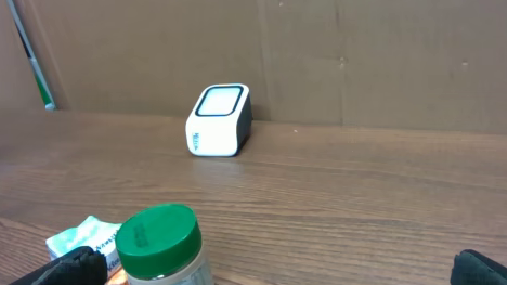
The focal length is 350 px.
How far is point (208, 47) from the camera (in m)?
0.699
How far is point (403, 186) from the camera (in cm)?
45.0
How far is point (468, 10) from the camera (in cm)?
49.9
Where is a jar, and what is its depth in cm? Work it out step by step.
Location: (159, 243)
Edge pixels: (128, 278), (205, 253)
Size in the image = √((205 − 128)² + (278 − 253)²) = 81 px
Actual size ≈ 6.0 cm
Distance from the camera = focal length × actual size / size in the image = 350 × 6.0 / 81 = 25.9 cm
